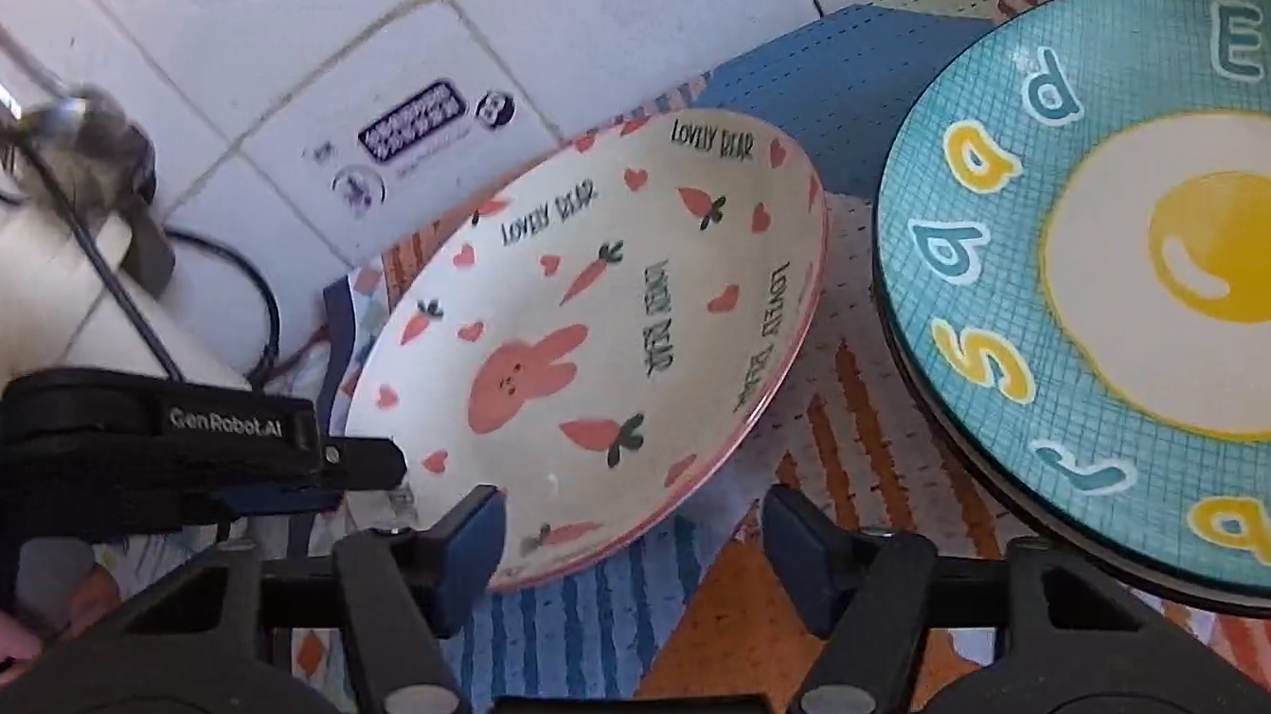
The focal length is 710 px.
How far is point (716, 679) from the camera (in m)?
0.16
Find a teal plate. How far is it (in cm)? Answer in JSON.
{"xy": [1136, 213], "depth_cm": 15.2}
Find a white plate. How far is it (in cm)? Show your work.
Position in the image: (609, 324)
Edge pixels: (418, 518), (793, 143)
Span in pixels = √((793 − 418)² + (518 − 143)²) = 530 px
True span ≈ 18.0 cm
Depth = focal length × true span ÷ span in pixels = 710 × 18.0 ÷ 530 = 24.1 cm
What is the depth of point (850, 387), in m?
0.19
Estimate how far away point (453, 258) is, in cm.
31.3
